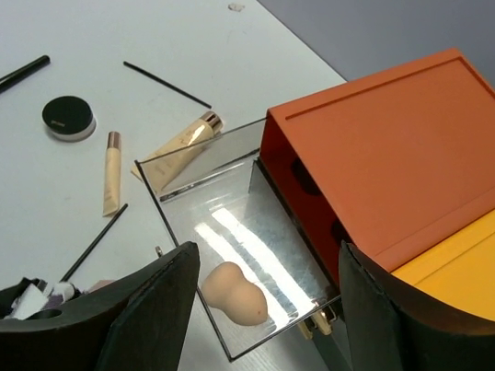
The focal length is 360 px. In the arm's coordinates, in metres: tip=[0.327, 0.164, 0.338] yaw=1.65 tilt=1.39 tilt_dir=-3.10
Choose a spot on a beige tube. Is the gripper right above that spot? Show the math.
Beige tube: at (114, 141)
Going straight down, the gripper lands at: (238, 322)
Offset right in the image ≈ -0.180 m
Offset up in the image ≈ 0.271 m
Image right, in the arm's axes = (cos(yaw), sin(yaw)) = (cos(1.65), sin(1.65)) = (-0.079, 0.997)
Image up, in the arm's axes = (-sin(yaw), cos(yaw)) = (-0.997, -0.079)
Move = offset right × image right + offset up × image up = -0.180 × (-0.079, 0.997) + 0.271 × (-0.997, -0.079) = (-0.256, -0.201) m
New position = tip + move = (0.327, 0.164) + (-0.256, -0.201) = (0.071, -0.037) m
Length of the move = √((-0.256)² + (-0.201)²) = 0.325 m
Lined up (within 0.02 m)? 0.325 ≥ 0.02, so no
